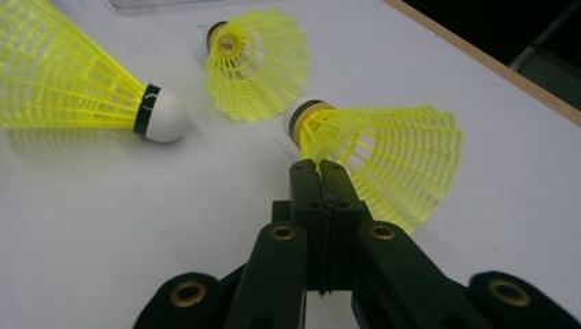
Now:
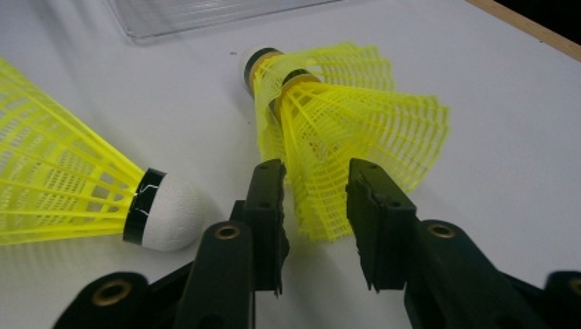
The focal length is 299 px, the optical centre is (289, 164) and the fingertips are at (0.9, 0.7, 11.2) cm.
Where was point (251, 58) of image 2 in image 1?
[211, 28]
